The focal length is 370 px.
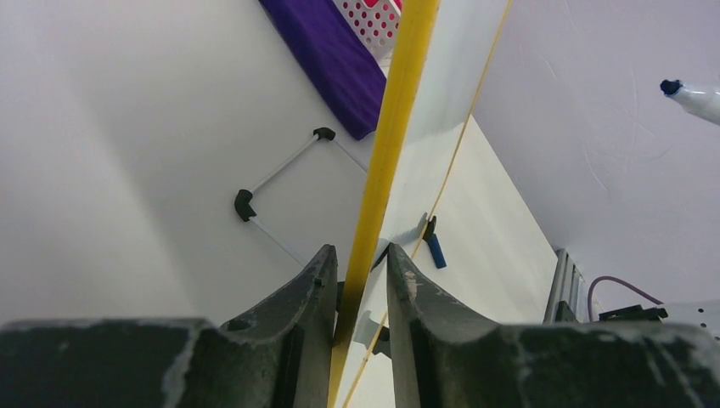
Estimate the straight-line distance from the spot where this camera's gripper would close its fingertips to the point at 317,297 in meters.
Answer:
0.06

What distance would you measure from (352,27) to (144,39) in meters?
0.30

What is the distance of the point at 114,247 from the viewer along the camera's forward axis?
0.21 metres

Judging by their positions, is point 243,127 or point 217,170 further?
point 243,127

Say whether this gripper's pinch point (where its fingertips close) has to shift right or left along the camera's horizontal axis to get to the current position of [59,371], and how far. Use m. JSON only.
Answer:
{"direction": "left", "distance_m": 0.025}

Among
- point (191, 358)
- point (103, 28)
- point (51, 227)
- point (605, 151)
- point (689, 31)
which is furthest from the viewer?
point (605, 151)

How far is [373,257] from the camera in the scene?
11.8cm

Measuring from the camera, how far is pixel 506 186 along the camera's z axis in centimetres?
74.1

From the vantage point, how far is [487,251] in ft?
1.80

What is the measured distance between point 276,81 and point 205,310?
23.8 centimetres

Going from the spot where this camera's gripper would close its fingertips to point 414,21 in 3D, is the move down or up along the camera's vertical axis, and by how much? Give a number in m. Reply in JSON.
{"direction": "up", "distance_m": 0.062}

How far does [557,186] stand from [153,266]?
0.81 meters

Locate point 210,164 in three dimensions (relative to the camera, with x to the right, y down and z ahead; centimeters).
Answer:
(-11.7, -3.1, 27.5)

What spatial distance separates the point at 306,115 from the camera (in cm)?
38.2

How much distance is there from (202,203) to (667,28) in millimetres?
806

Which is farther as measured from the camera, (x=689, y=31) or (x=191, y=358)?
(x=689, y=31)

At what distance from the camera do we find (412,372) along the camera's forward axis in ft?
0.24

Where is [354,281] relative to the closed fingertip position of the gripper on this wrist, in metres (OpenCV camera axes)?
(-0.002, 0.006, -0.030)

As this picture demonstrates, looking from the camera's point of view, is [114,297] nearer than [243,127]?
Yes

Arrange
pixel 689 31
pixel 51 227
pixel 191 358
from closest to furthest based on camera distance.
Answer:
pixel 191 358
pixel 51 227
pixel 689 31

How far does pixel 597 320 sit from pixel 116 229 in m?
0.89

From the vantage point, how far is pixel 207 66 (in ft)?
1.03

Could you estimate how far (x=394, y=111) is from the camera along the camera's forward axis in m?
0.10

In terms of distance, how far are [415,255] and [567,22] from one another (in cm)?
60.1

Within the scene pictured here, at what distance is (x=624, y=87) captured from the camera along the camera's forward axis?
690 millimetres

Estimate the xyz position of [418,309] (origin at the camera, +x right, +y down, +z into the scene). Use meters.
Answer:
(0.012, 0.023, 0.081)

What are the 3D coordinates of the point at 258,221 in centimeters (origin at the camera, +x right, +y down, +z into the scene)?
(-8.2, 1.2, 28.1)
